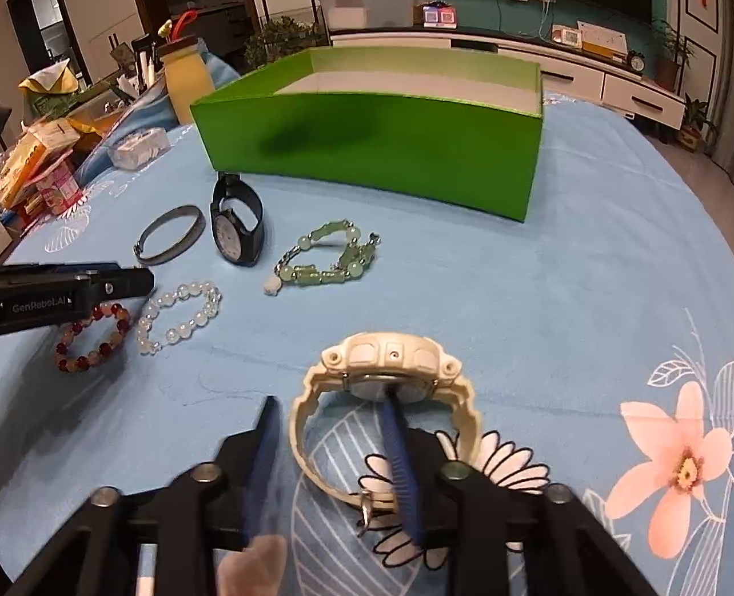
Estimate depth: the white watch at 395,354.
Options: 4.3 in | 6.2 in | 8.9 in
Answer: 4.3 in
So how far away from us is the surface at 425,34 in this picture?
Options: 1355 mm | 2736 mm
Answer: 1355 mm
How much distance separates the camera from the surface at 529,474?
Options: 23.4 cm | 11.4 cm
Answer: 11.4 cm
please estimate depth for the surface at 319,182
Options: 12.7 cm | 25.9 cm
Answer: 25.9 cm
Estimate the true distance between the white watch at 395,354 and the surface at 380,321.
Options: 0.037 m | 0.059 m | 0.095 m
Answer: 0.059 m
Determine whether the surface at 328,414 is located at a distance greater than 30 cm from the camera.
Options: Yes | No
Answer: No
